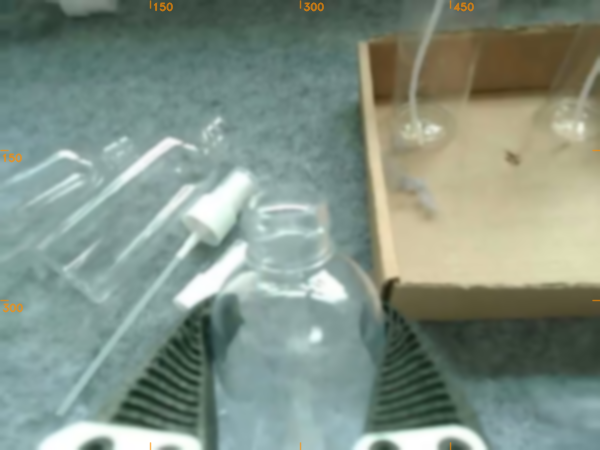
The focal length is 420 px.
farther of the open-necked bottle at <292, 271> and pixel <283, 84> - pixel <283, 84>
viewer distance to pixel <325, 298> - 101mm
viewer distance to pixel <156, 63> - 311mm
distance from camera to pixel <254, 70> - 297mm
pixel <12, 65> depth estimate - 324mm
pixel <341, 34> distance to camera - 313mm
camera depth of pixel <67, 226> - 235mm
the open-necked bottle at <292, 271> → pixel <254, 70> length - 232mm
